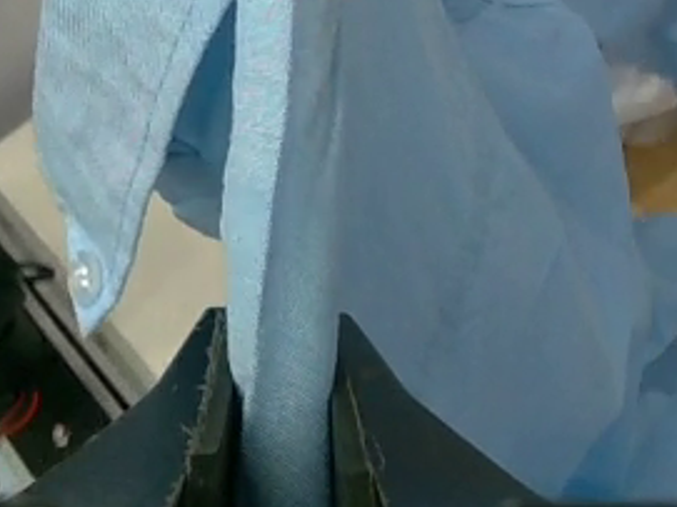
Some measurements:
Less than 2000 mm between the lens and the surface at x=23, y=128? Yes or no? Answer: yes
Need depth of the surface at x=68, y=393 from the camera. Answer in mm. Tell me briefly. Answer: Its depth is about 752 mm.
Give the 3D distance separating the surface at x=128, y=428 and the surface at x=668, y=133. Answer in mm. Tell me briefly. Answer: approx 700 mm
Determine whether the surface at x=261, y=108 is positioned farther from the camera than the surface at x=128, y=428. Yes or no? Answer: yes
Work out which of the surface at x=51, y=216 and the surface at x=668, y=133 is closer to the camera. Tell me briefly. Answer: The surface at x=668, y=133 is closest.
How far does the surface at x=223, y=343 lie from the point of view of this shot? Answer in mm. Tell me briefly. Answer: Approximately 121 mm.
